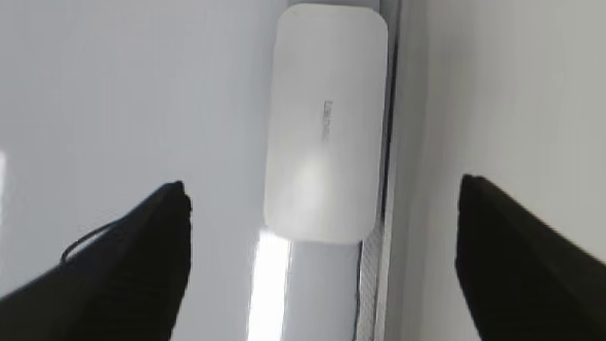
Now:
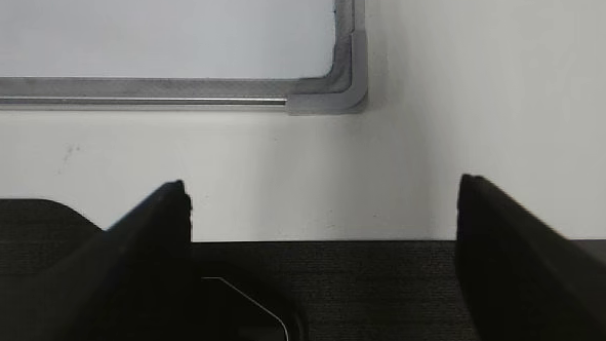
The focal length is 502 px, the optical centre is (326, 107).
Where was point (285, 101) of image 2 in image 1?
out of view
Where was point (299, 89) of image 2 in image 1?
out of view
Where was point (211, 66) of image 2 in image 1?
out of view
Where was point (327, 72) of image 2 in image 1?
out of view
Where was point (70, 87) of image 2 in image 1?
out of view
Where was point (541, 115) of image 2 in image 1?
out of view
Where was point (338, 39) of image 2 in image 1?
out of view
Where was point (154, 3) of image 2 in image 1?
out of view
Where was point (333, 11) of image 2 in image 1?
out of view
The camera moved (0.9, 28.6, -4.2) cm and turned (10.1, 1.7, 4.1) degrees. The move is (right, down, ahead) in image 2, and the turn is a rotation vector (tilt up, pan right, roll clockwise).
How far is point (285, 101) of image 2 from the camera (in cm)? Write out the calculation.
Match in image 1: out of view, so can't triangulate
Depth by eye ≈ 28.7 cm
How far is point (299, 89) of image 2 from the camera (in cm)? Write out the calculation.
Match in image 1: out of view, so can't triangulate
Depth by eye ≈ 28.8 cm
